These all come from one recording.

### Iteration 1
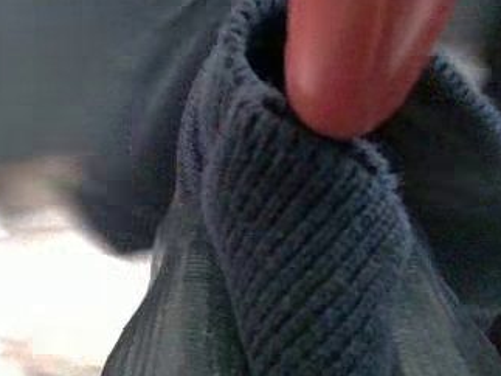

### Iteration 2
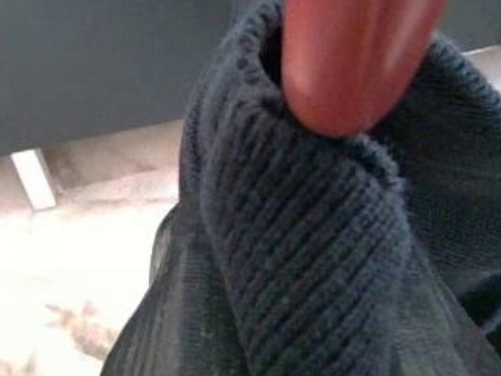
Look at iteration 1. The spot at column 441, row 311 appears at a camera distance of 2.6 inches.
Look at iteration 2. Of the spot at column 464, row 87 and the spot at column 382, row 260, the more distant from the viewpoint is the spot at column 464, row 87.
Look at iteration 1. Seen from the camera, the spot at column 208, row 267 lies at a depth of 2.6 inches.
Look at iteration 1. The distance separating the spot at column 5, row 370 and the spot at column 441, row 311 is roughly 31.2 inches.
